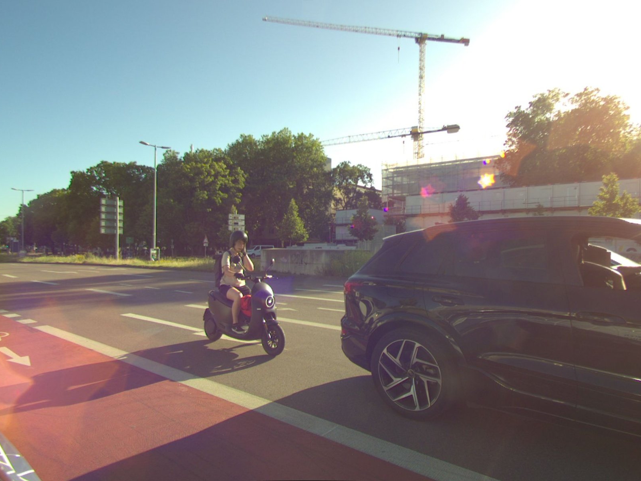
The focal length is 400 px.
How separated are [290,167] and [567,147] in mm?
46496

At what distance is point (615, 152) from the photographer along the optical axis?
53.3m

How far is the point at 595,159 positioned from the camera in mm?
49298

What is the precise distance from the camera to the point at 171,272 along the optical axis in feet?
72.4

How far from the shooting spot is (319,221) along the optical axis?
77.5 metres

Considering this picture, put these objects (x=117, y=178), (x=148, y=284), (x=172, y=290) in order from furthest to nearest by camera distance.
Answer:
1. (x=117, y=178)
2. (x=148, y=284)
3. (x=172, y=290)

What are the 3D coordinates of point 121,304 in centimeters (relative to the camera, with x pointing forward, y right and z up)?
(1028, -519, -161)

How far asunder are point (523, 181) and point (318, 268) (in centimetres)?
4634

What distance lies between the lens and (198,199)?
2325 inches

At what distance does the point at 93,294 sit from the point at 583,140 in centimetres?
5394

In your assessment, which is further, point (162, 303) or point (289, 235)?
point (289, 235)

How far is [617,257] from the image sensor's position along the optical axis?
3416 millimetres

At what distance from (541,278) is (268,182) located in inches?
3079

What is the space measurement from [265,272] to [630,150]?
55.6 metres

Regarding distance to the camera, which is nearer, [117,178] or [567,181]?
[567,181]

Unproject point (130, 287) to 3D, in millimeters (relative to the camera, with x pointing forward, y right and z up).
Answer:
(14192, -6848, -1657)

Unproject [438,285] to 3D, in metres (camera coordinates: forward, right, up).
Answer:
(3.24, 0.94, -0.35)

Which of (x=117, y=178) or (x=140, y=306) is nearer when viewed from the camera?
(x=140, y=306)

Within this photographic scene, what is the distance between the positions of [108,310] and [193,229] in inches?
2149

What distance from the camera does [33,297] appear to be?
1190cm

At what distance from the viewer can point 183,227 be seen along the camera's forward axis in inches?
2603

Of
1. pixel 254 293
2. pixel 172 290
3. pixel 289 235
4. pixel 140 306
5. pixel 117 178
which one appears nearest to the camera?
pixel 254 293

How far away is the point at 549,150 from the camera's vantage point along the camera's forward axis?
172ft
